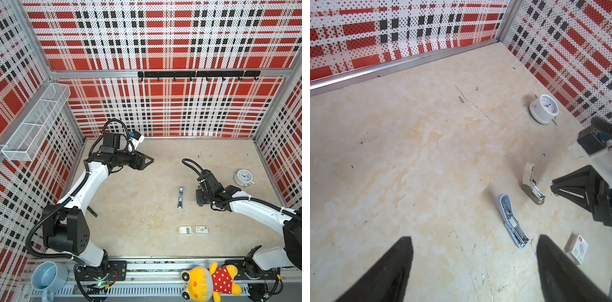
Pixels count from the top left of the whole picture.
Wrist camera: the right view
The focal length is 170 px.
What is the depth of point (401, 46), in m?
0.48
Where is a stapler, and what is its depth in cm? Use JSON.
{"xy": [511, 222], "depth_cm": 35.5}
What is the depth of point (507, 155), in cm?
45.2
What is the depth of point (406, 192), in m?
0.32
